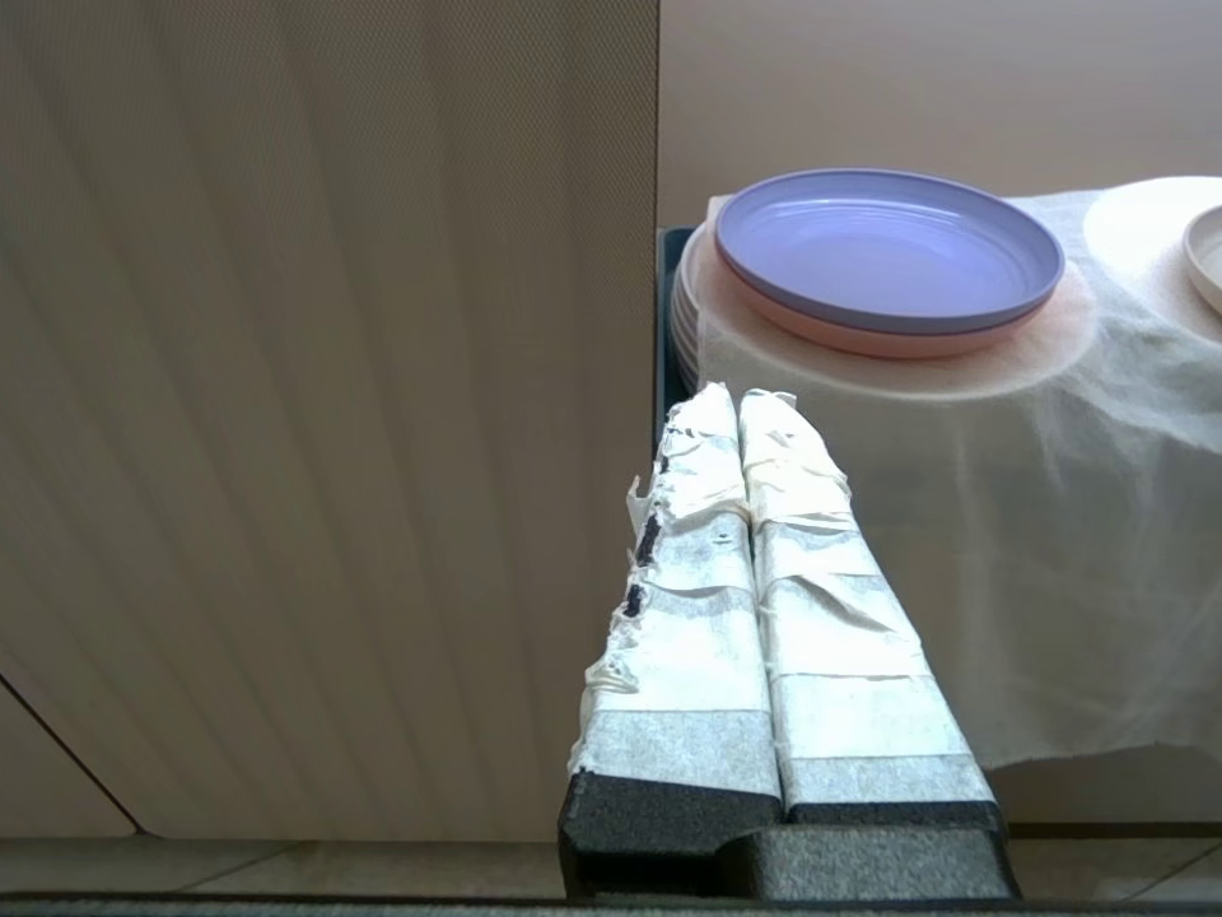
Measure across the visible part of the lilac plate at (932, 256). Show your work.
True size: about 19.4 cm
Edges: (717, 231), (1062, 272)
Size in pixels = sqrt((1062 - 717)^2 + (272 - 231)^2) = 347 px
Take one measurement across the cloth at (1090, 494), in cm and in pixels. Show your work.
True size: about 37.5 cm
Edges: (1069, 194), (1109, 750)
Size in pixels = sqrt((1109 - 1069)^2 + (750 - 194)^2) = 557 px
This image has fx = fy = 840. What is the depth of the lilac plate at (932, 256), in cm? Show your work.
Distance from the camera = focal length * true size / size in pixels = 840 * 19.4 / 347 = 47.0 cm
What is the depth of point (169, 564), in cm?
44.4
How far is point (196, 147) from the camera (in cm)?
28.9
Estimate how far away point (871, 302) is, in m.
0.463
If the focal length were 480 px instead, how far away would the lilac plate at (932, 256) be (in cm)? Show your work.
Distance from the camera = focal length * true size / size in pixels = 480 * 19.4 / 347 = 26.8 cm
